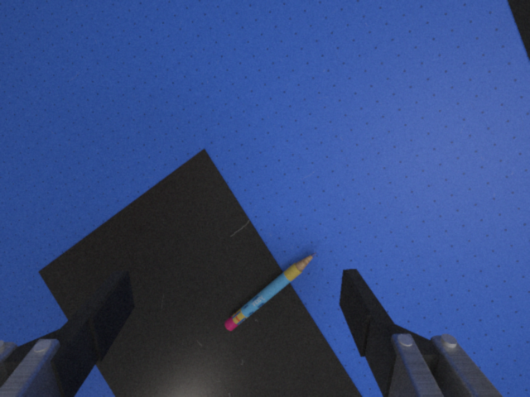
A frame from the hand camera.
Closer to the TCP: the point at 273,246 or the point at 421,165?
Closest is the point at 273,246.
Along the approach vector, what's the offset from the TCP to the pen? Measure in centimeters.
6.5 cm more.
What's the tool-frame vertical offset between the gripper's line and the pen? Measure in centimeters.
That's 5.3 cm down, gripper frame.
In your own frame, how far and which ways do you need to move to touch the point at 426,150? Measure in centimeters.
That's 12.8 cm right, 5.8 cm up and 7.1 cm forward.
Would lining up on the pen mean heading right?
yes
